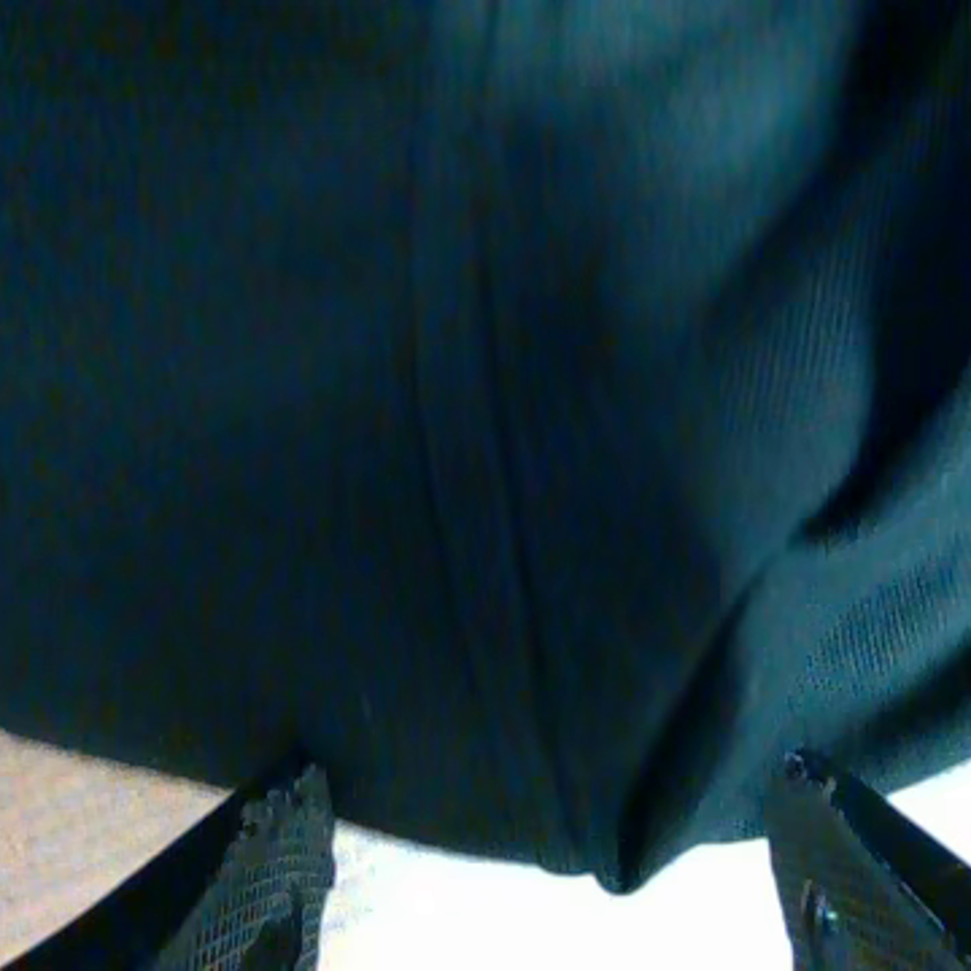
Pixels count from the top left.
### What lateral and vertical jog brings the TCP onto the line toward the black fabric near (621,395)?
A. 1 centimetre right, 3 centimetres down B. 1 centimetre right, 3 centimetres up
B. 1 centimetre right, 3 centimetres up

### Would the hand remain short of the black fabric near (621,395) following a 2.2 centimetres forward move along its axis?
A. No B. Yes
B. Yes

